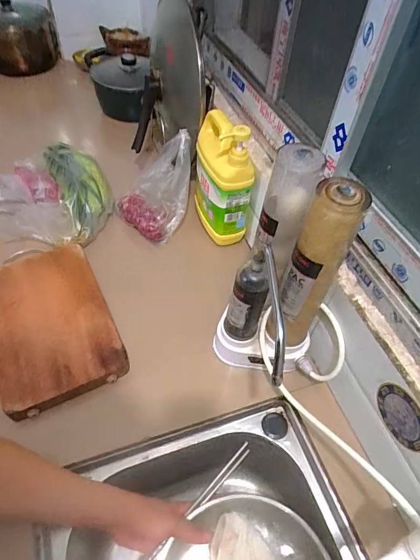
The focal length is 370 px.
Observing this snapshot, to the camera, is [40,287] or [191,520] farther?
[40,287]

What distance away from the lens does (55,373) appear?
53.6cm

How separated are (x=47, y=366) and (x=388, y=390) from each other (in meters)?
0.463

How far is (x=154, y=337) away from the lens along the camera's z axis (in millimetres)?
1180

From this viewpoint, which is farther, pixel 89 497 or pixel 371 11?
pixel 89 497

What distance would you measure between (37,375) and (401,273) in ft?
1.670

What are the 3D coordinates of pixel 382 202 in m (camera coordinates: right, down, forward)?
(0.212, -0.095, 0.457)

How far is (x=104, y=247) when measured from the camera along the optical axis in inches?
40.24

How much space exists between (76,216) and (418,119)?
605 mm

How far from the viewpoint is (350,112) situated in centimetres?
42.9

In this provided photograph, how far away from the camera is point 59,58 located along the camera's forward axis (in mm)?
1261

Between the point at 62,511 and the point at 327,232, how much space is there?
421 millimetres

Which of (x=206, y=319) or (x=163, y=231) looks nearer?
(x=163, y=231)

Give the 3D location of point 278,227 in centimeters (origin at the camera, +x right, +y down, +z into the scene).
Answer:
(8.5, -6.5, 45.6)

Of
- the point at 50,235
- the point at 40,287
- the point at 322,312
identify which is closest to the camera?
the point at 322,312

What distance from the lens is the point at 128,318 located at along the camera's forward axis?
1179 mm

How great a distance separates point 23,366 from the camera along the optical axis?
0.532 meters

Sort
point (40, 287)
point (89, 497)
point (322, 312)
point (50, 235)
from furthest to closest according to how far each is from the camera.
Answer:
point (50, 235) → point (40, 287) → point (322, 312) → point (89, 497)

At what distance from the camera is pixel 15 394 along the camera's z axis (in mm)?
508

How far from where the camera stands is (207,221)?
732 millimetres

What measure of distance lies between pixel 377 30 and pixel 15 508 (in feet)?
2.030

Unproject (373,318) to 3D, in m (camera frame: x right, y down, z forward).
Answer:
(0.203, 0.048, 0.461)

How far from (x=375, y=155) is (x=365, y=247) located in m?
0.118
